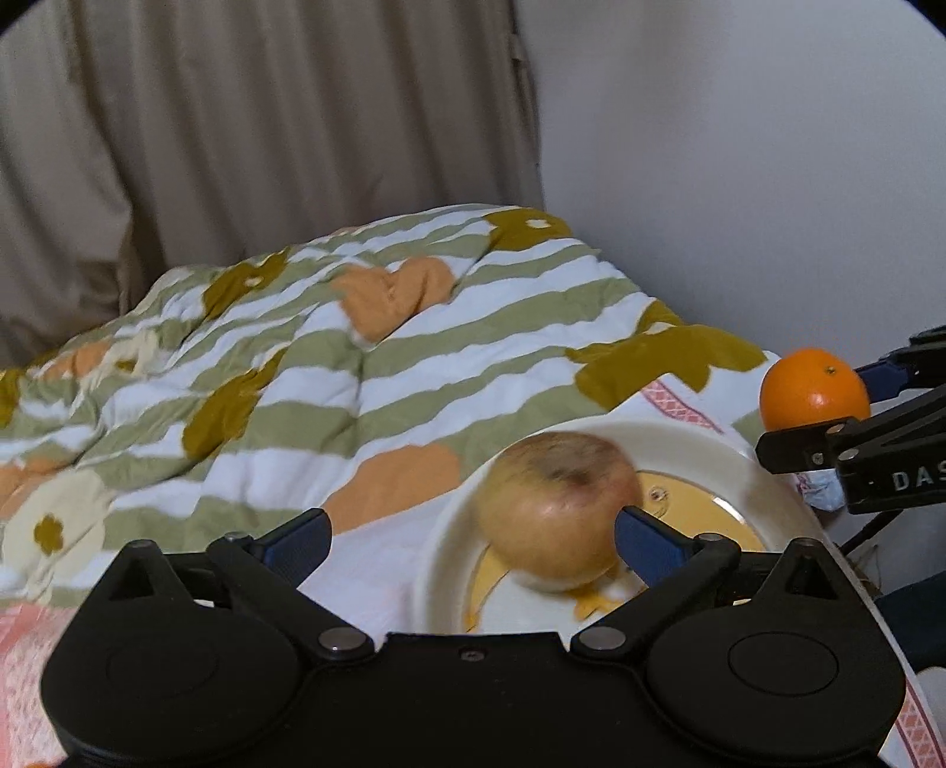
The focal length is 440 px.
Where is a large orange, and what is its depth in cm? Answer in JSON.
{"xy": [809, 387], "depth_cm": 14.8}
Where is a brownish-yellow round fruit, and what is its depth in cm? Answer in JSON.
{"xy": [550, 500], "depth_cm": 16.7}
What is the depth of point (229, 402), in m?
0.573
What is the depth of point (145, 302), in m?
0.879
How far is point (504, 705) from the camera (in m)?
0.049
